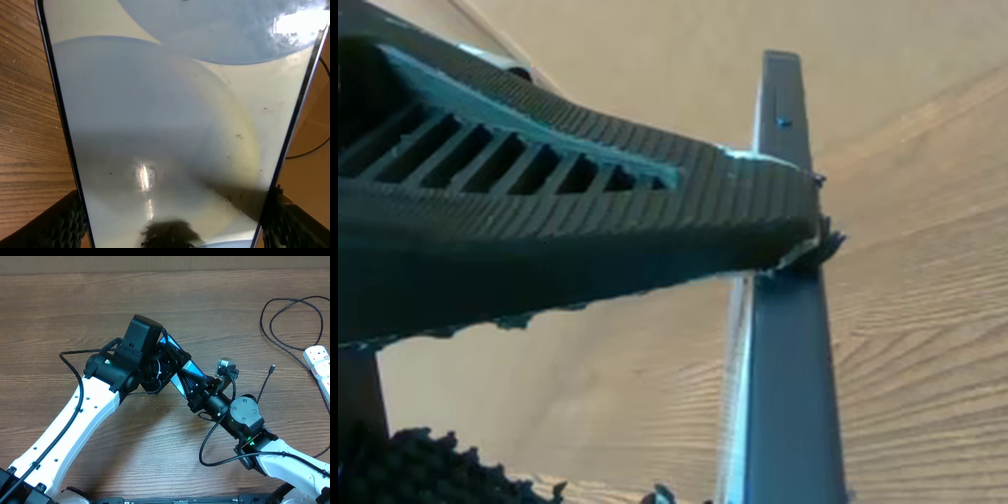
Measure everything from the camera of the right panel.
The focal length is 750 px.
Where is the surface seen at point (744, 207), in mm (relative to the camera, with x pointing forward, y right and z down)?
(80, 8, -5)

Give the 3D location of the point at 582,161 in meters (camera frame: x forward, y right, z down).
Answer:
(0.089, -0.010, -0.011)

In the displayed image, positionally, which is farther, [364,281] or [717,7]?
[717,7]

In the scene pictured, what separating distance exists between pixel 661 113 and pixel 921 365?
517 millimetres

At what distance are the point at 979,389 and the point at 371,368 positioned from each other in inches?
11.84

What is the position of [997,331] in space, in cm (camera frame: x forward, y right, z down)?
(37.7, 16.9, 4.1)

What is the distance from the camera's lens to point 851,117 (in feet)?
2.271

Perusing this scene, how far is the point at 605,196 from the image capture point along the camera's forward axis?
7.8 centimetres

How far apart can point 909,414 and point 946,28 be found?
32.4 centimetres

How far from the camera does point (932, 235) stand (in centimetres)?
48.5

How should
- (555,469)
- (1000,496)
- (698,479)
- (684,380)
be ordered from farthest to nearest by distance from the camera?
(555,469) → (684,380) → (698,479) → (1000,496)

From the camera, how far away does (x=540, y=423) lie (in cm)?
91.7

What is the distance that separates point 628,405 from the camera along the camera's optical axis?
726mm

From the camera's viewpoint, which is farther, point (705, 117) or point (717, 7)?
point (705, 117)

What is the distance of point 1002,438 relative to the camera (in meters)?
0.328

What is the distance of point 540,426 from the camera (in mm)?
909

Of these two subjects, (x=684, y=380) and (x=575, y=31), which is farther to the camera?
(x=575, y=31)

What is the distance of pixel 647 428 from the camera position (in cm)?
65.3

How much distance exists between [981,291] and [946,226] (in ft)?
0.269

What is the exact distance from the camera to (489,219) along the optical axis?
72mm

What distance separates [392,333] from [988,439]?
325 millimetres

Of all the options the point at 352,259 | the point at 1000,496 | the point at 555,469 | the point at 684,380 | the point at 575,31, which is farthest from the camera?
the point at 575,31

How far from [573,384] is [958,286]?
57.9cm
